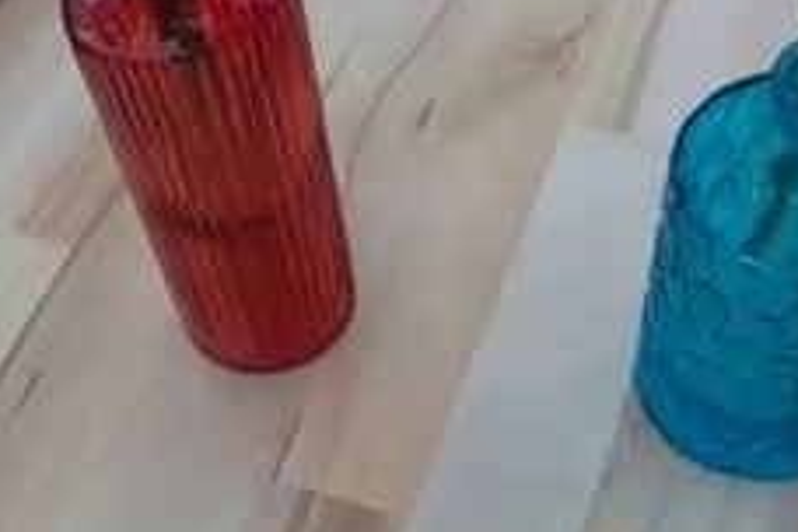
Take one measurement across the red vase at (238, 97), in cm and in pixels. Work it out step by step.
Actual span ≈ 4.9 cm
Edge pixels: (113, 147), (313, 69)
Apparent span = √((313 − 113)² + (147 − 69)²) = 215 px
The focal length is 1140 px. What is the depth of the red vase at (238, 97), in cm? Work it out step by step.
Distance from the camera = focal length × actual span ÷ apparent span = 1140 × 4.9 ÷ 215 = 26.0 cm
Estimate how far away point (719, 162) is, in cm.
23.5
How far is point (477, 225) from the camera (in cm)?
34.7
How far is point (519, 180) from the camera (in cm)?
35.5
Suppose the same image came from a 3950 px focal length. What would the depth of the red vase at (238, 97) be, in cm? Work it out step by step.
Distance from the camera = focal length × actual span ÷ apparent span = 3950 × 4.9 ÷ 215 = 90.0 cm
